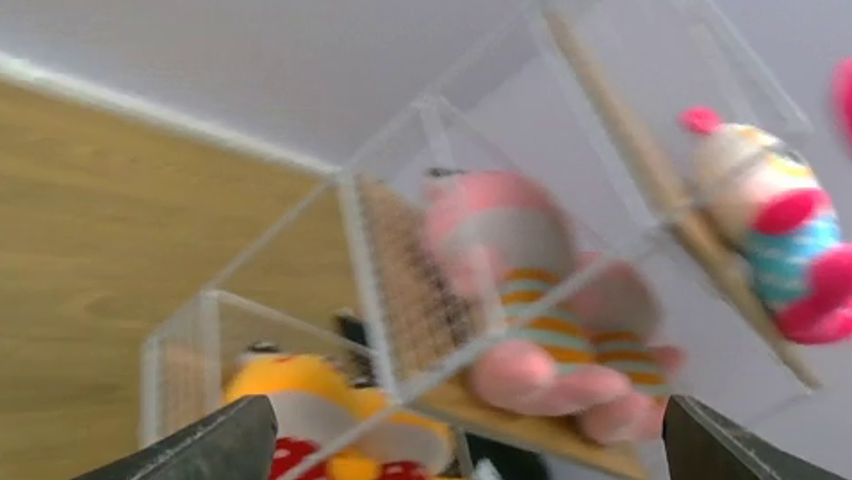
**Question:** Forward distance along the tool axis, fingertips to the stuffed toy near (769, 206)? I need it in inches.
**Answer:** 11 in ahead.

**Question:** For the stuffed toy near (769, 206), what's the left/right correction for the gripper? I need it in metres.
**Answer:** Maybe 0.19 m to the right.

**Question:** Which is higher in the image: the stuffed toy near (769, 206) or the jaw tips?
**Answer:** The stuffed toy near (769, 206) is higher in the image.

